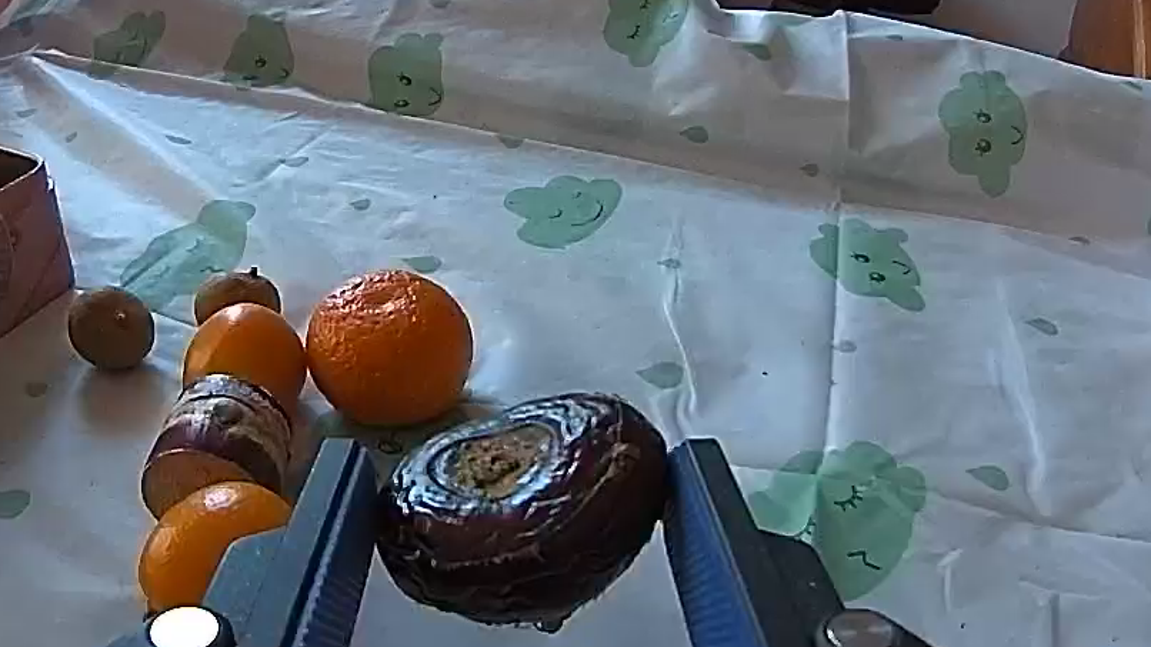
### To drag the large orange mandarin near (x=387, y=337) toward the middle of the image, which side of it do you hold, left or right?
Right

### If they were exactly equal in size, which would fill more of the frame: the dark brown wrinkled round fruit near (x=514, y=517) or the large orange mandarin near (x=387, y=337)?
The dark brown wrinkled round fruit

